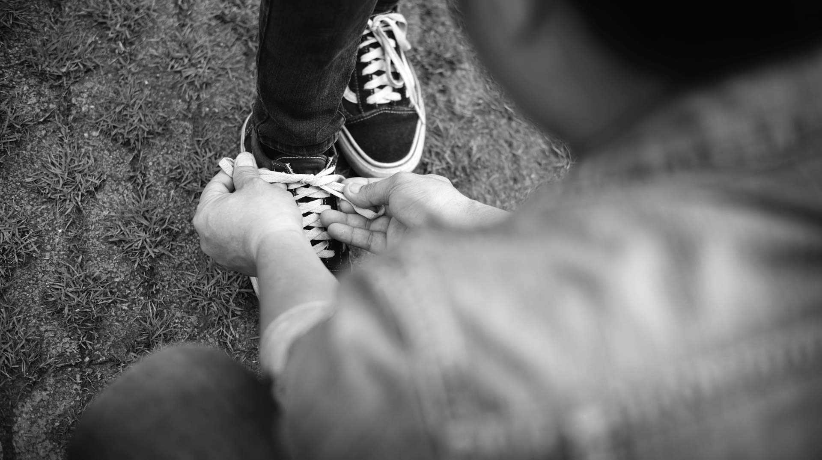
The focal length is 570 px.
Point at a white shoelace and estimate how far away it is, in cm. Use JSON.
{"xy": [313, 207], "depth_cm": 62.5}
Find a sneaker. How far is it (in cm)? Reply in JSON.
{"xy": [383, 103], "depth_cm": 68.0}
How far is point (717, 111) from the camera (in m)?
0.269
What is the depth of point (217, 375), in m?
0.376
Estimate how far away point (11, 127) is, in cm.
65.7
